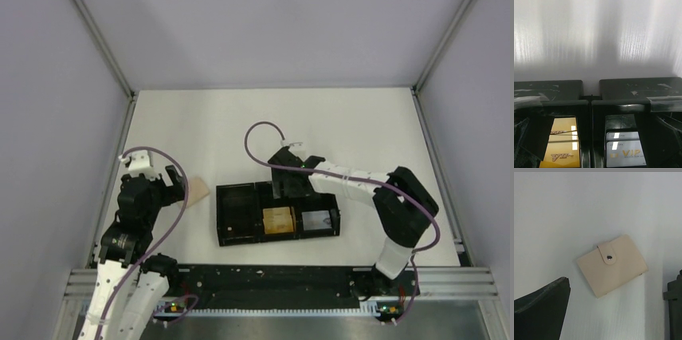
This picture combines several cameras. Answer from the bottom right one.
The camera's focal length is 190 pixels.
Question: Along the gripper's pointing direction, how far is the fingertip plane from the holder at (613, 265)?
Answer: About 12 centimeters.

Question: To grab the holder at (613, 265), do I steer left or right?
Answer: Left.

